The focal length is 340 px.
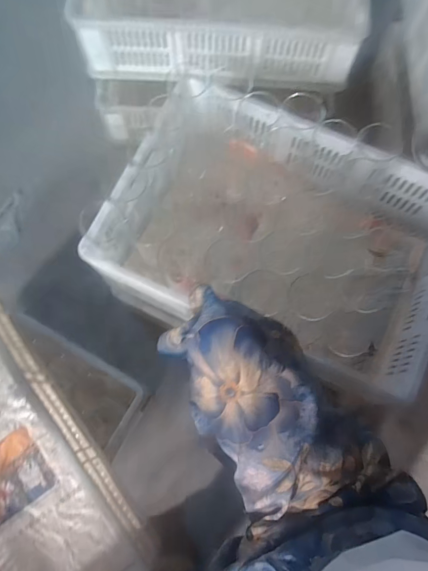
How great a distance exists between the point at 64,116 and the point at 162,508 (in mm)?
1153

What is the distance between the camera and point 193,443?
75.8cm

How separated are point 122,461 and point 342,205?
0.71 meters

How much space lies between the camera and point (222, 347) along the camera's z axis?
40.1 cm

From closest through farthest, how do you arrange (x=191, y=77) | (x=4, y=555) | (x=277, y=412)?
(x=277, y=412) → (x=4, y=555) → (x=191, y=77)

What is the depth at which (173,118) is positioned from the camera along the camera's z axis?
68.9 centimetres

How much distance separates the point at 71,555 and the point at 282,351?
514mm

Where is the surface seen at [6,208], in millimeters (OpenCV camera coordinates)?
(-578, -199, 1021)

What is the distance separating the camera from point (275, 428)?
39.2 cm

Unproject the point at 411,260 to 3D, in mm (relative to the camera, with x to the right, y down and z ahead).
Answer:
(401, -42, 703)

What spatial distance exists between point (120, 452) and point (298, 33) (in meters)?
0.97

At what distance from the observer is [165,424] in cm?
77.4

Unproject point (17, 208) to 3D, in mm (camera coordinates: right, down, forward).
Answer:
(-546, -200, 1017)

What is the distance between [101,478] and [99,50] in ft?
2.84

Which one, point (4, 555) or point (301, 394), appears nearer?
point (301, 394)

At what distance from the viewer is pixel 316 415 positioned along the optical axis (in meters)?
0.39

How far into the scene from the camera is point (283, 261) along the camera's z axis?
26.80 inches

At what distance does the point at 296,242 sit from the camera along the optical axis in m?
0.68

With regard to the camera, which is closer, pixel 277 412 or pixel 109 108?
pixel 277 412

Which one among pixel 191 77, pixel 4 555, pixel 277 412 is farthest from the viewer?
pixel 191 77

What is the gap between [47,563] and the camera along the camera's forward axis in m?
0.52

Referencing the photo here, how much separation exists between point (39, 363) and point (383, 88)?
3.642ft

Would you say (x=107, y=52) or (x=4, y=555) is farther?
(x=107, y=52)
